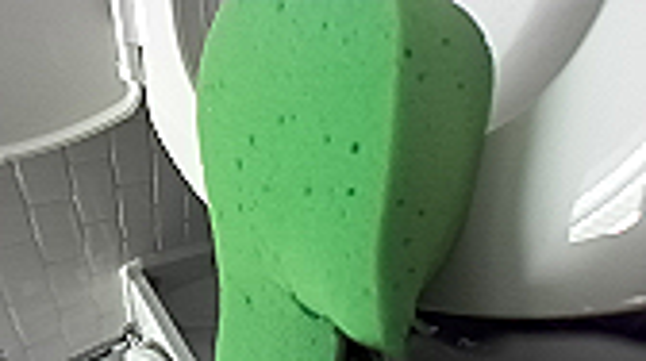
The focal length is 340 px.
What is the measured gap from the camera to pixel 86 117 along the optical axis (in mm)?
363

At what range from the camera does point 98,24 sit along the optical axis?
0.336 metres

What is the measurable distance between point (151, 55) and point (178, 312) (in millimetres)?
775

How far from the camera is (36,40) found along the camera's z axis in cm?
31.9

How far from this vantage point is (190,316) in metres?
0.907

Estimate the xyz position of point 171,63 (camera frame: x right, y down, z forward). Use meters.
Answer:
(-0.137, -0.116, 0.322)

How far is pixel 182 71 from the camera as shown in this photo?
312mm

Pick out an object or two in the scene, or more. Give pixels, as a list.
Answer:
- sponge (336, 174)

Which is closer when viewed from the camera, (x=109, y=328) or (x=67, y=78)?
(x=67, y=78)

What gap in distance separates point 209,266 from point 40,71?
765 mm

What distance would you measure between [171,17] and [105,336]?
931 mm

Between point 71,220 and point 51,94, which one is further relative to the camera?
point 71,220

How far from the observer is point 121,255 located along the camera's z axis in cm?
82.0

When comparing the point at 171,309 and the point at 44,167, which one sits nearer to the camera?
the point at 44,167

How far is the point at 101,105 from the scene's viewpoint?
36.7cm

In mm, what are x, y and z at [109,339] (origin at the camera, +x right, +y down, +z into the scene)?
(-517, 397, 844)

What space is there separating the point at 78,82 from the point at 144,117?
37.5 centimetres

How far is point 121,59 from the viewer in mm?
352
